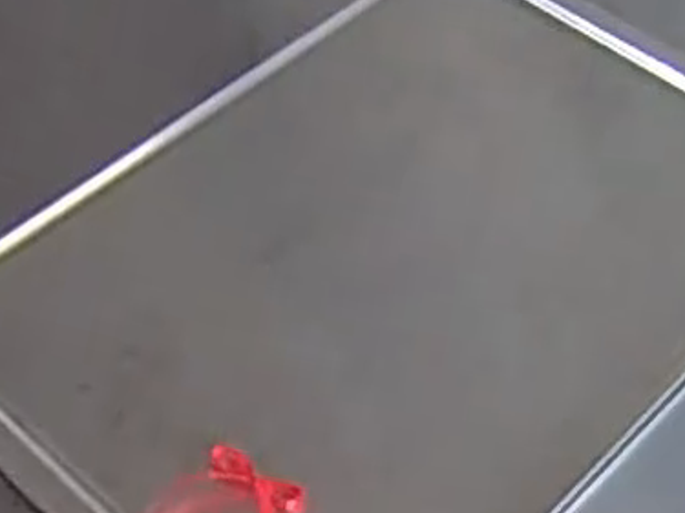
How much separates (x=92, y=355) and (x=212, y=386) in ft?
0.212

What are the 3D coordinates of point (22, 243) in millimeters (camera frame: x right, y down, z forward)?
(-172, -7, 687)

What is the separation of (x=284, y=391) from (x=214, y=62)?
10.92 inches

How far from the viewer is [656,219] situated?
69.7cm

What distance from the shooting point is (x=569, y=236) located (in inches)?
27.39

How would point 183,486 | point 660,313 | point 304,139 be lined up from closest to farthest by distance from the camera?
point 183,486
point 660,313
point 304,139

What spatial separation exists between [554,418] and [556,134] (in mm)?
192

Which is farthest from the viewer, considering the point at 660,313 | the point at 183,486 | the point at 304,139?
the point at 304,139

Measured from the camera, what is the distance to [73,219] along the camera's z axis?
0.696 metres

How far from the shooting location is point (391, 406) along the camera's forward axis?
0.637m

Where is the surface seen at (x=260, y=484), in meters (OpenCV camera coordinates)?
(-0.039, 0.108, 0.589)

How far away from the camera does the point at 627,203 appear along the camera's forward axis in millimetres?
706

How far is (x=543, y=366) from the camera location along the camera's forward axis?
0.647 meters

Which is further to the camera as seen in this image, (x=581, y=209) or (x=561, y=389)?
(x=581, y=209)

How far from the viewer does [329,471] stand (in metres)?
0.608

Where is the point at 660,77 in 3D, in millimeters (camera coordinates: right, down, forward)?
(196, -111, 755)

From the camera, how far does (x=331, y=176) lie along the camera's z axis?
719 mm

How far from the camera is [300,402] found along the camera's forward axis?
636 millimetres

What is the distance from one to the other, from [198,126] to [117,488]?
23.6cm

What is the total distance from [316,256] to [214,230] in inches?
2.30

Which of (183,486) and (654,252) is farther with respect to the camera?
(654,252)

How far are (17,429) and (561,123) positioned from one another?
355 millimetres

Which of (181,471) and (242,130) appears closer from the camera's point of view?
(181,471)
